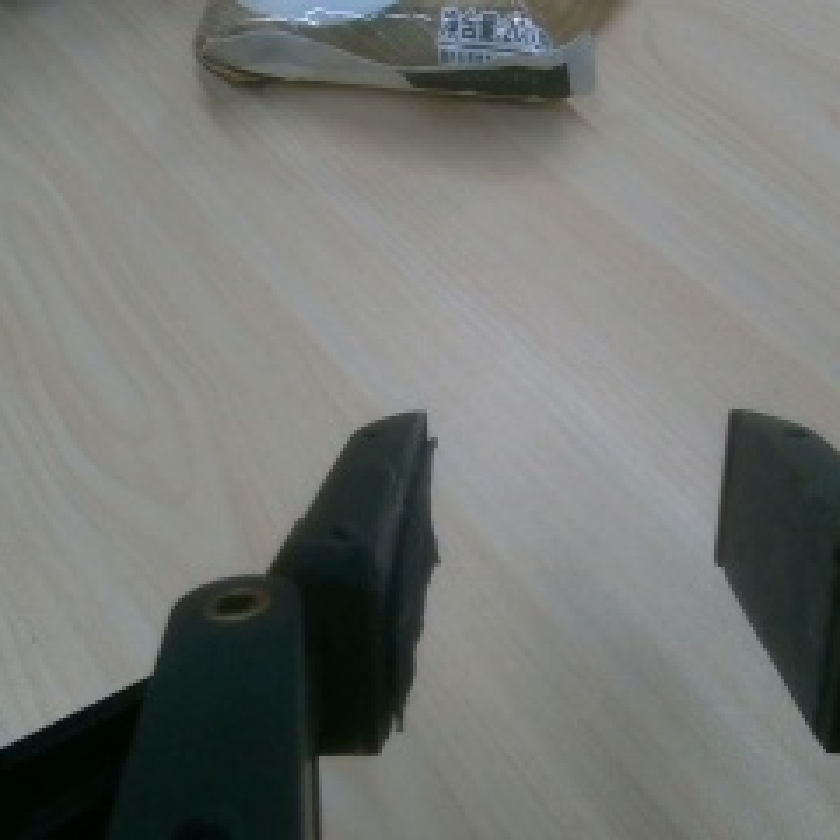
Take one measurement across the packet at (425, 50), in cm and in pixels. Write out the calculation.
True size ≈ 12.4 cm
Edges: (197, 50), (589, 50)
Apparent size = 589 − 197 = 392 px
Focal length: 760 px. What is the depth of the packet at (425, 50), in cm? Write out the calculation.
Distance = focal length × true size ÷ apparent size = 760 × 12.4 ÷ 392 = 24.0 cm
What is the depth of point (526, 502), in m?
0.166
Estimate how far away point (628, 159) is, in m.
0.211
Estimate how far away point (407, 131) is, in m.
0.228
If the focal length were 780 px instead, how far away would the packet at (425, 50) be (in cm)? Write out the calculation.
Distance = focal length × true size ÷ apparent size = 780 × 12.4 ÷ 392 = 24.7 cm
